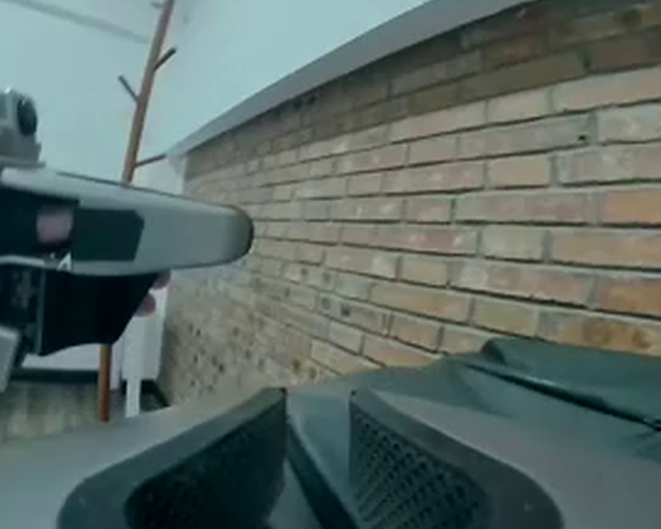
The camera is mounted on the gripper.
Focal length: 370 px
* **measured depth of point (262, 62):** 40 in
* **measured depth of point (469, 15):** 22 in
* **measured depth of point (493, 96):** 23 in
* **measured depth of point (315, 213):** 39 in
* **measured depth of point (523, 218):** 22 in
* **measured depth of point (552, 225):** 20 in
